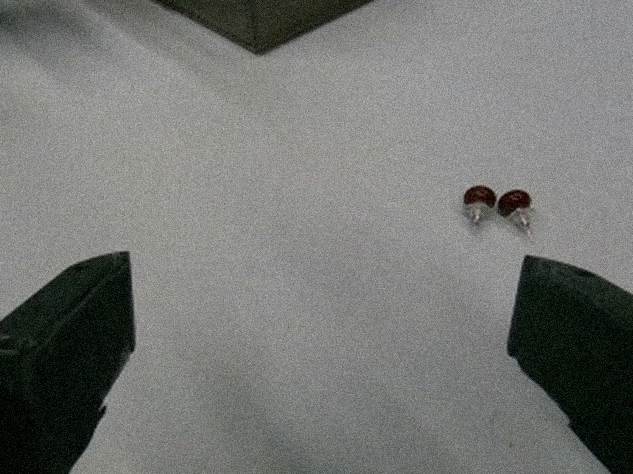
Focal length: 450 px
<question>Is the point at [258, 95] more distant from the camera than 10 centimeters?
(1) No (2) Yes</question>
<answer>2</answer>
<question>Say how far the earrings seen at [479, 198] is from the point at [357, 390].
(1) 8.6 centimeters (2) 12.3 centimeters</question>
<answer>1</answer>
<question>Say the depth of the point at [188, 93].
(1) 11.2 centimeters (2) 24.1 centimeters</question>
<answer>2</answer>
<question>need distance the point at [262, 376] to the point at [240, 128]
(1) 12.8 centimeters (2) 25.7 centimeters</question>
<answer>1</answer>
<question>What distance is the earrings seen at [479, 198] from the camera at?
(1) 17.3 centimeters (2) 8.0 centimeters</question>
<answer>1</answer>
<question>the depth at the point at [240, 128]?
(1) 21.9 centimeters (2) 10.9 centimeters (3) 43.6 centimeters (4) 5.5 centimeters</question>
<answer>1</answer>
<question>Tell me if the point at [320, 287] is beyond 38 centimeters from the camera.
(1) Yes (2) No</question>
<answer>2</answer>
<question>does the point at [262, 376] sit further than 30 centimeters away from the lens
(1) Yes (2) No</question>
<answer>2</answer>
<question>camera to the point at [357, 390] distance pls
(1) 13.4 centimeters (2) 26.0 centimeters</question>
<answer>1</answer>
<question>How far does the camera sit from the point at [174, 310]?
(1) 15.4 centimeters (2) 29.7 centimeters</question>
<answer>1</answer>
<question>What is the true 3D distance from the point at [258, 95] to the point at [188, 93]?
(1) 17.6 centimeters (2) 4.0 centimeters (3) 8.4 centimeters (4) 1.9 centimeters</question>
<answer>2</answer>
